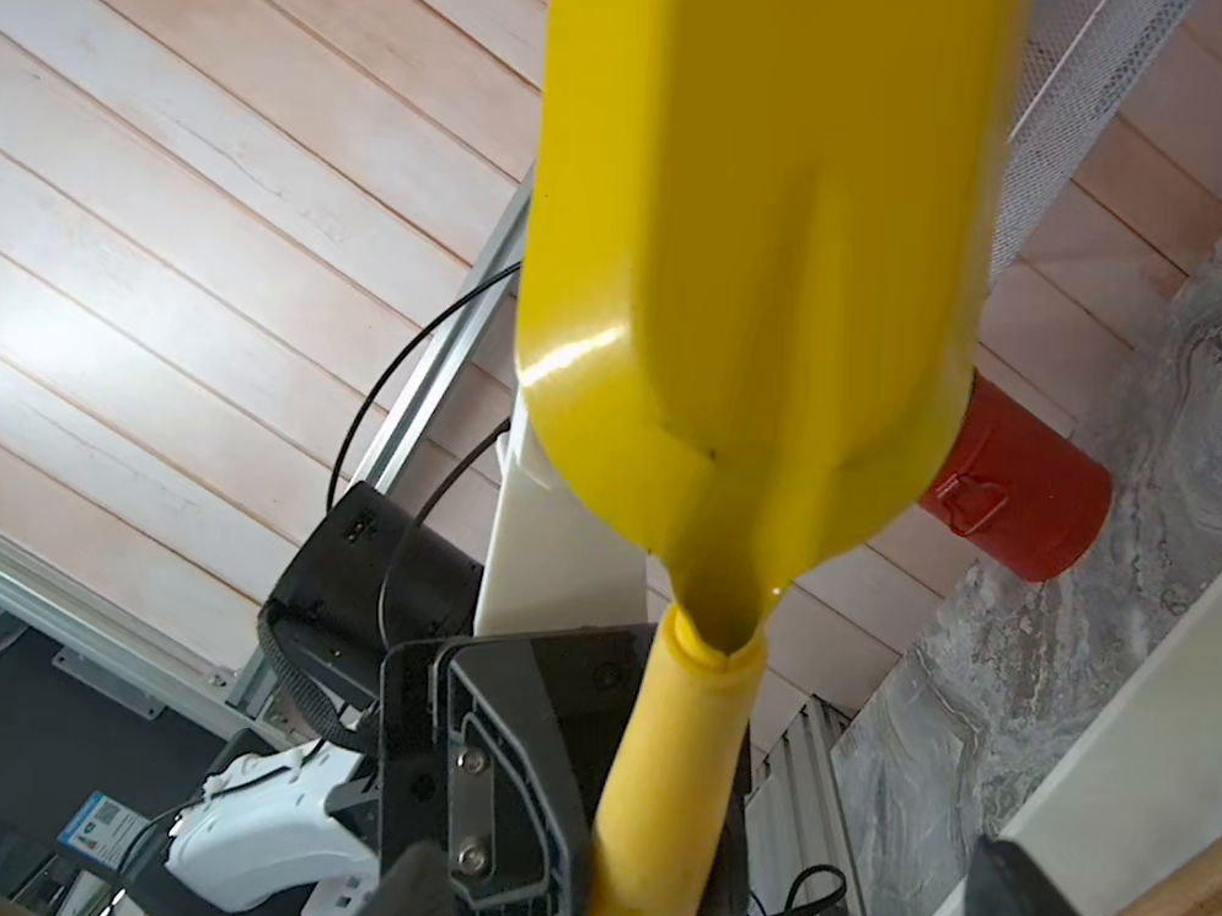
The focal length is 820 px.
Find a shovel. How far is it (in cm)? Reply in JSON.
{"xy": [773, 140], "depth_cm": 9.4}
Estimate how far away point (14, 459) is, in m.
0.690
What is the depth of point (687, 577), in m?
0.113
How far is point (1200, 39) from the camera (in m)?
0.609
